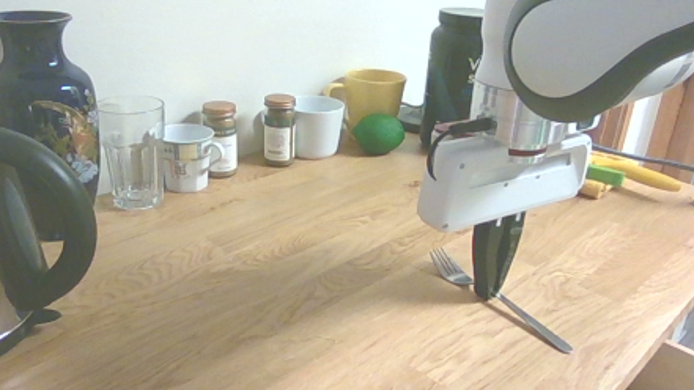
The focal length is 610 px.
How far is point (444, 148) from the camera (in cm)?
53.3
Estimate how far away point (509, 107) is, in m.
0.53
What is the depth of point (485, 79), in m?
0.54
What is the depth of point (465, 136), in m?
0.54
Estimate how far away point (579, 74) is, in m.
0.39
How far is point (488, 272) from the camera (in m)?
0.62
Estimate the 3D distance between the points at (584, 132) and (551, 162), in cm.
4.2
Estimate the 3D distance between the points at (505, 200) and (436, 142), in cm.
10.5
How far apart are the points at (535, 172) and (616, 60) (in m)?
0.22
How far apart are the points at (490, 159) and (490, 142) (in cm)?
1.5
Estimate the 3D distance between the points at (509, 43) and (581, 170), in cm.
25.2
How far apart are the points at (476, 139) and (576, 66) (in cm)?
16.2
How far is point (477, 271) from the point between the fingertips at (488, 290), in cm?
2.7
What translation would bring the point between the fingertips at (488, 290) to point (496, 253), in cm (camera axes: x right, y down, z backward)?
-0.1, -4.1, 3.3
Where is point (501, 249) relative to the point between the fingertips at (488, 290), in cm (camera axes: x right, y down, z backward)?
0.4, -4.5, 3.1
